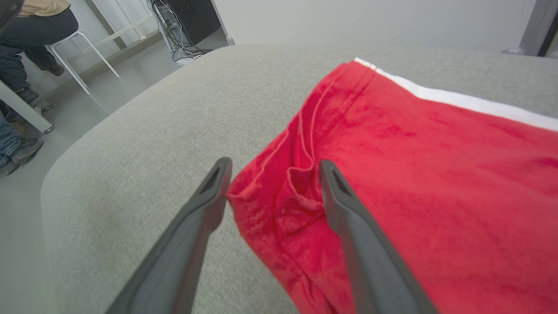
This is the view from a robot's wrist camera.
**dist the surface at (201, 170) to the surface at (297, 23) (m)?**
It comes to 0.672m.

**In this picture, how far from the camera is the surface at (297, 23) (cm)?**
Estimated at 70.8cm.

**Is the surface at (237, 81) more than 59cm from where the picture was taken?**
No

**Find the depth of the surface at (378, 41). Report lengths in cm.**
About 57.5cm.

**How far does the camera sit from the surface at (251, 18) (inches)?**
Estimated at 33.0in.

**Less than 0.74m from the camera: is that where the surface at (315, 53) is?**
Yes

